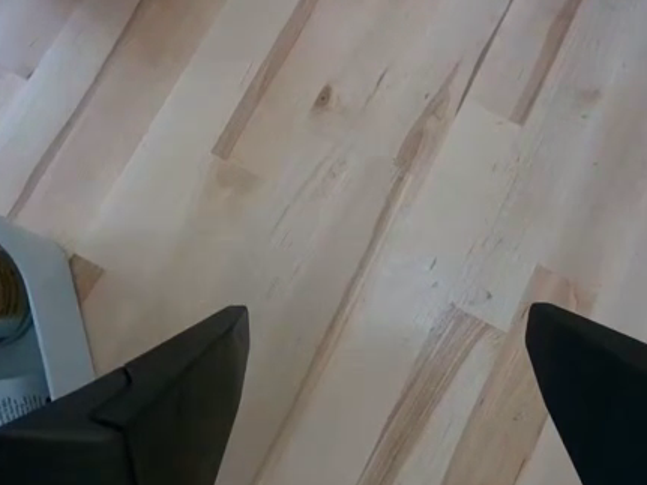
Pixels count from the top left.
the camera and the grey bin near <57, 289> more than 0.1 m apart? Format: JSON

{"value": true}

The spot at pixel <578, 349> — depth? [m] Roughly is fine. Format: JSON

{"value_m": 0.08}

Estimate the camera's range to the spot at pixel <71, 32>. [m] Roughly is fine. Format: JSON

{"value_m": 0.33}

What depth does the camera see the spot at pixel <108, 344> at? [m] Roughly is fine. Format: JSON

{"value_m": 0.30}

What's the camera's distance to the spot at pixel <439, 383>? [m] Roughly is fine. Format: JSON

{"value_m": 0.29}

